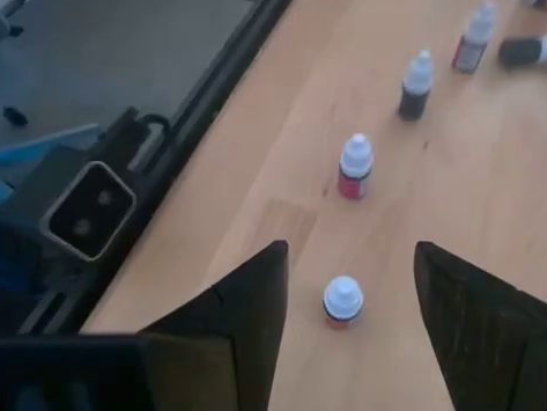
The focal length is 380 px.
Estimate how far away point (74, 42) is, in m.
1.642
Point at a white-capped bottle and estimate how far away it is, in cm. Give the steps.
Location: (342, 303)
Opposite edges: (326, 317), (357, 285)
Size in the image = √((357 - 326)² + (317 - 285)²) = 45 px
Real size ≈ 2.1 cm
Distance from the camera = focal length · real size / size in the image = 380 · 2.1 / 45 = 17.7 cm
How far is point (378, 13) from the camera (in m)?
0.317
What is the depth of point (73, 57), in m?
1.593
